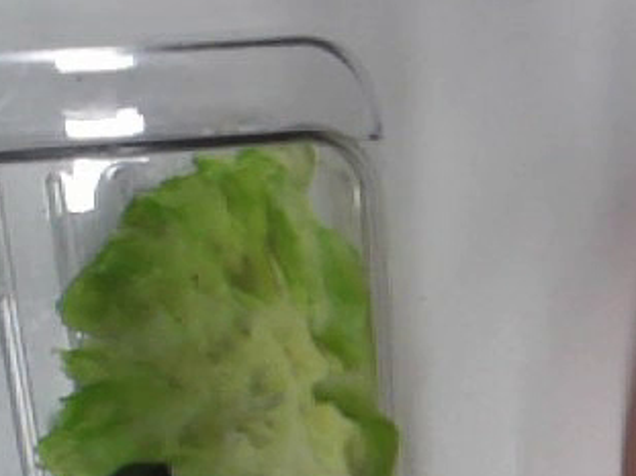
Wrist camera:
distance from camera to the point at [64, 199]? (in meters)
0.179
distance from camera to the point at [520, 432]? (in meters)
0.194
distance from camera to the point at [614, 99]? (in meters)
0.181
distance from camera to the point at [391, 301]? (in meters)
0.187
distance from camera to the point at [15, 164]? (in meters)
0.177
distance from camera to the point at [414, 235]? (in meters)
0.184
